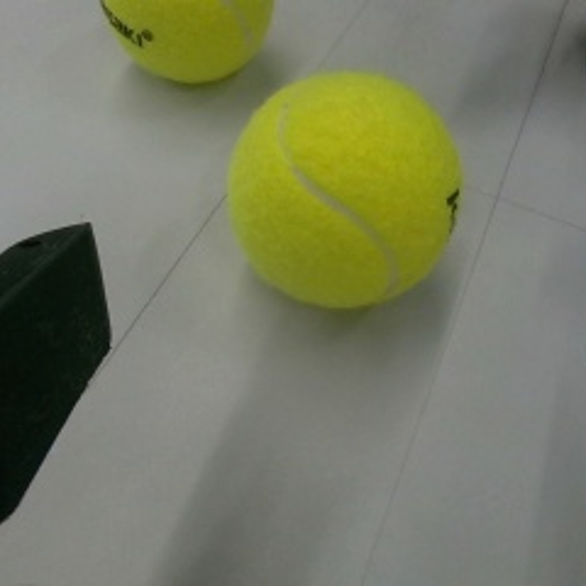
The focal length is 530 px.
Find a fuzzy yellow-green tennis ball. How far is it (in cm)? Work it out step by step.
Location: (189, 40)
Endpoints: (118, 41), (262, 41)
Apparent size = 262 - 118 = 144 px
True size ~ 5.4 cm
Depth = focal length * true size / apparent size = 530 * 5.4 / 144 = 19.9 cm
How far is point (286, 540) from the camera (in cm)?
13.5
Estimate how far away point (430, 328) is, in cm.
17.2
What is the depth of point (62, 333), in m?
0.078
